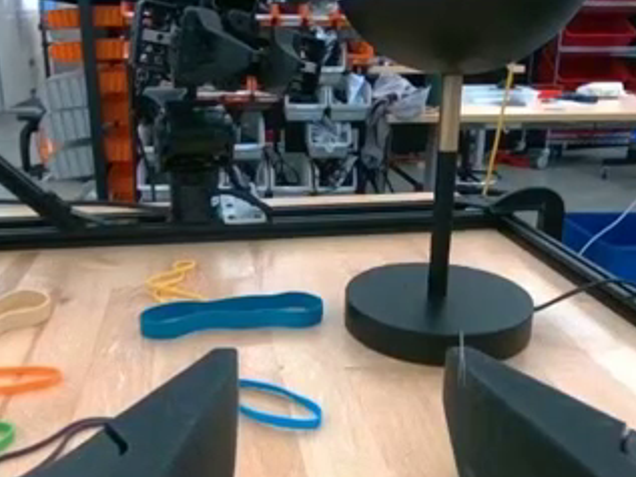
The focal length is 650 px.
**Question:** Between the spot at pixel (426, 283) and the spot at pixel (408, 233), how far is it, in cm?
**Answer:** My estimate is 22.5 cm.

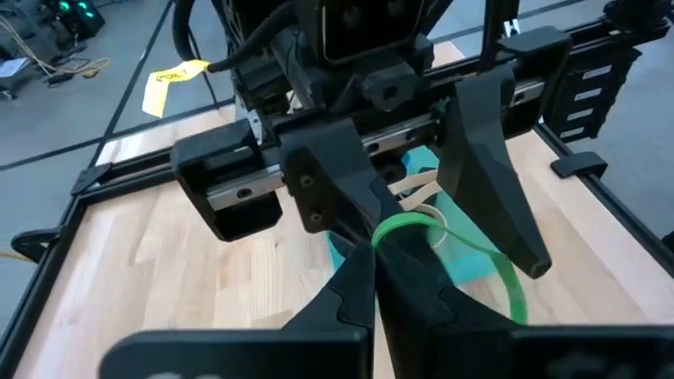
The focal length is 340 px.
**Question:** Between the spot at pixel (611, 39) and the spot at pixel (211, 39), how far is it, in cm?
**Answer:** My estimate is 312.4 cm.

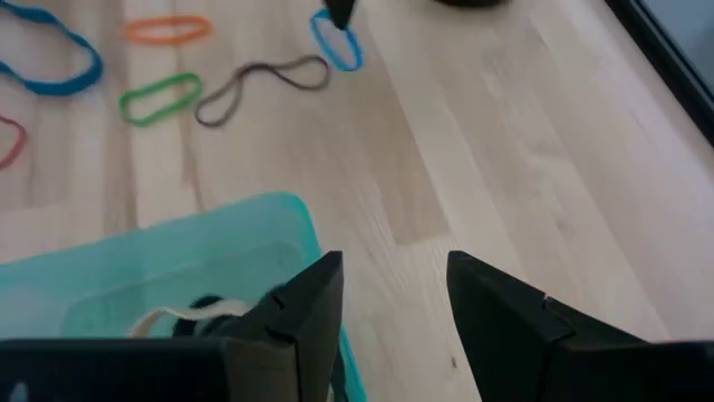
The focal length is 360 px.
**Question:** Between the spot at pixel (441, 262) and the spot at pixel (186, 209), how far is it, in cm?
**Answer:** My estimate is 20.1 cm.

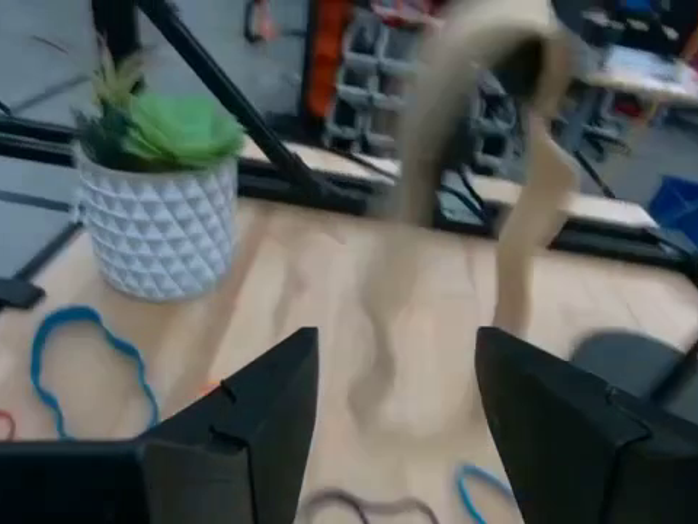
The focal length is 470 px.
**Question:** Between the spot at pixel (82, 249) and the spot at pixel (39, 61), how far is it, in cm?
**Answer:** My estimate is 335.9 cm.

